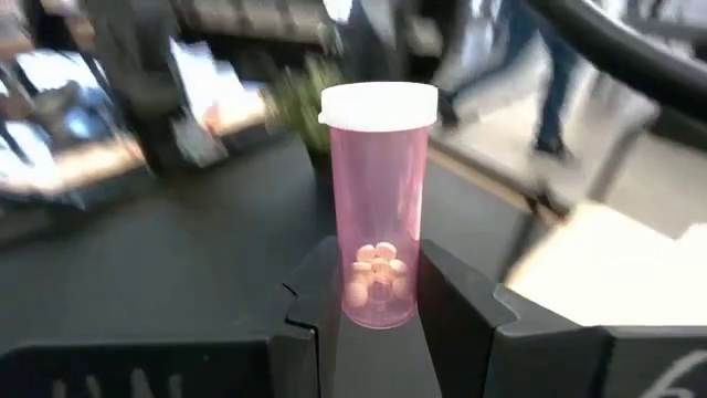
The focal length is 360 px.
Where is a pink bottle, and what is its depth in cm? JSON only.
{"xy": [379, 115], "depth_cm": 7.6}
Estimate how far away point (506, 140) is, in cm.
219.0
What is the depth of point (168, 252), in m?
0.440
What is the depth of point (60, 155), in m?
0.576
